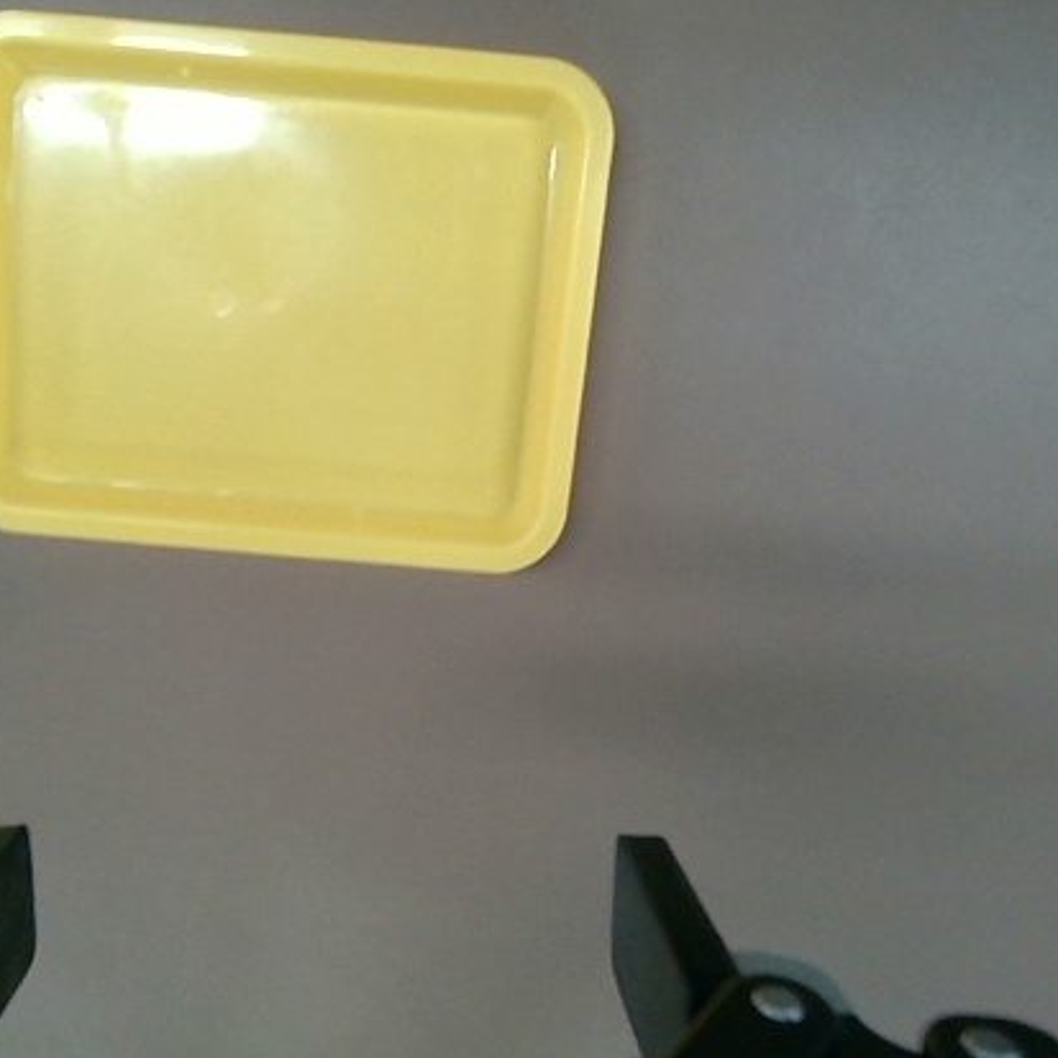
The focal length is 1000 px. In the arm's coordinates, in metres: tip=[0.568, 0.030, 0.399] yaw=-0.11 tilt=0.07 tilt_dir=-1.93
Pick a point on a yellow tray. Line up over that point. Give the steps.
Yellow tray: at (275, 275)
Where the gripper would land: (384, 466)
Offset right in the image ≈ -0.057 m
Offset up in the image ≈ 0.105 m
Image right, in the arm's axes = (cos(yaw), sin(yaw)) = (cos(-0.11), sin(-0.11)) = (0.994, -0.110)
Image up, in the arm's axes = (-sin(yaw), cos(yaw)) = (0.110, 0.994)
Move = offset right * image right + offset up * image up = -0.057 * (0.994, -0.110) + 0.105 * (0.110, 0.994) = (-0.045, 0.111) m
Goal = tip + move = (0.568, 0.030) + (-0.045, 0.111) = (0.523, 0.141) m
Distance to move = sqrt((-0.045)^2 + 0.111^2) = 0.120 m
Already lined up (within 0.02 m)? 0.120 >= 0.02, so no
